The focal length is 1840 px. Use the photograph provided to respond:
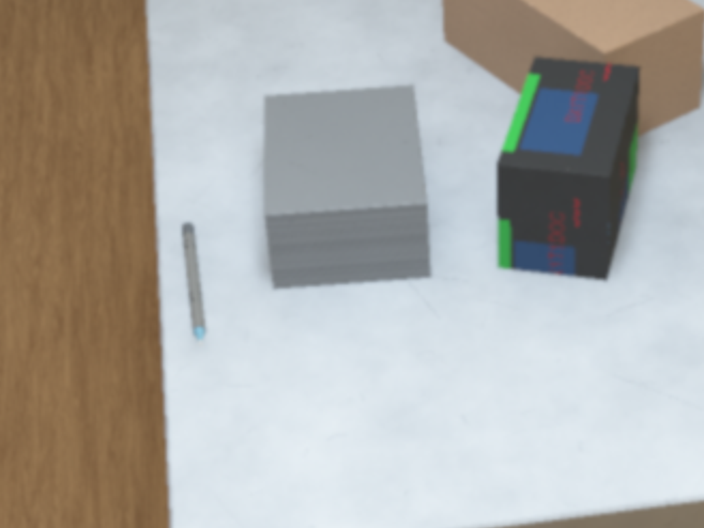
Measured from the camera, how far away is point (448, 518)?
992mm

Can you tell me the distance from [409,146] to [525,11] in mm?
159

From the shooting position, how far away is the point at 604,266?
3.716ft

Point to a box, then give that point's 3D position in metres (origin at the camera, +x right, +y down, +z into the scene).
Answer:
(568, 167), at (0.129, -0.058, 1.098)

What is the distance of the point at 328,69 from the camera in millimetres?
1352

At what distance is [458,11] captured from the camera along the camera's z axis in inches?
52.57

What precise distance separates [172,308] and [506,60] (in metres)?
0.322

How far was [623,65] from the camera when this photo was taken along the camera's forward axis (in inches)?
46.54

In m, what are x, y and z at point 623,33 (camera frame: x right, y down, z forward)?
(0.180, -0.153, 1.213)

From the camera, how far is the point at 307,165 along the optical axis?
115.5 cm

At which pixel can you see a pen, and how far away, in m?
(193, 281), 1.154 m

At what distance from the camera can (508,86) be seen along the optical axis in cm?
131.9

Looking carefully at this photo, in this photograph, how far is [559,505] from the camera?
99.4 cm

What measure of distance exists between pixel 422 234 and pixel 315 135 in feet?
0.342

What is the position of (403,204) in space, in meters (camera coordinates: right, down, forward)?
(0.031, -0.036, 1.118)
